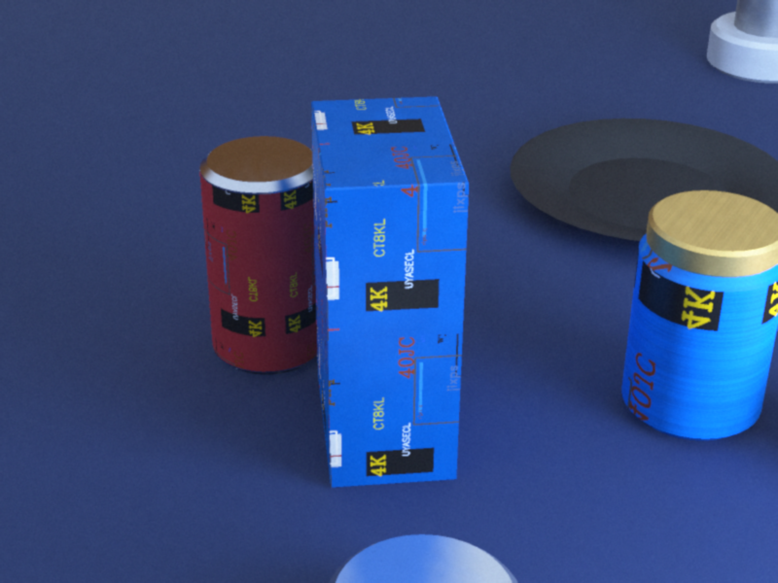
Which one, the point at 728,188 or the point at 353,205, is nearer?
the point at 353,205

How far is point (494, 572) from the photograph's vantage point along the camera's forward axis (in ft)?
1.869

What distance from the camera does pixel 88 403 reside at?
0.732 m

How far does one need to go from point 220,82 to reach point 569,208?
36.5 cm

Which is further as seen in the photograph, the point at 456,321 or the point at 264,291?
the point at 264,291

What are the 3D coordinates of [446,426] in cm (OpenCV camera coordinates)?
(2.9, 6.7, 65.9)

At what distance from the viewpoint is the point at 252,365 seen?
29.53 inches

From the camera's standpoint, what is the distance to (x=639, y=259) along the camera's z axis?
0.685m

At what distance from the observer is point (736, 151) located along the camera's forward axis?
98.4 cm

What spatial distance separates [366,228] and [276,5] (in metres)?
0.752

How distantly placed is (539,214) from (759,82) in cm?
32.3

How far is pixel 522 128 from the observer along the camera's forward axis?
105.2 centimetres

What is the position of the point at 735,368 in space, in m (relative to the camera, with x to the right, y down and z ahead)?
(0.177, 0.039, 0.678)

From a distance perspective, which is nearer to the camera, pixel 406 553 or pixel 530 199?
pixel 406 553

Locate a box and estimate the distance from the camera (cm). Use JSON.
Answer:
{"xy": [388, 288], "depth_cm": 61.4}

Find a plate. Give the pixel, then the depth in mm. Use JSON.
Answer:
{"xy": [635, 171], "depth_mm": 978}

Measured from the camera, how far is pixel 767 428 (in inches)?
28.22

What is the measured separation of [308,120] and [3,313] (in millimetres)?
340

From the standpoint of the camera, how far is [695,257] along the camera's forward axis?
0.651 metres
